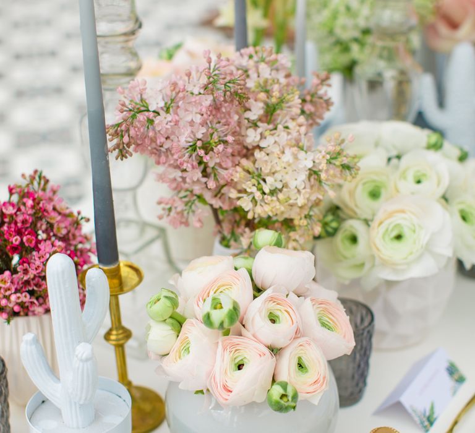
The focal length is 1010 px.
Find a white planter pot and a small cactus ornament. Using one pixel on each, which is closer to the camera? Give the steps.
White planter pot: pixel (399, 304), depth ≈ 96.2 cm
Small cactus ornament: pixel (70, 341), depth ≈ 73.7 cm
Depths: 73.7 < 96.2
Answer: small cactus ornament
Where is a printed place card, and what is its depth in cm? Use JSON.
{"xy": [427, 388], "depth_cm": 91.2}
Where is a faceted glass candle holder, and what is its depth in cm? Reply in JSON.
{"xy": [357, 357], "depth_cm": 88.8}
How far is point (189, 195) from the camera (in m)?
0.848
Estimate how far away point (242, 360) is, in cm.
72.8
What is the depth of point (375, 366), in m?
0.970
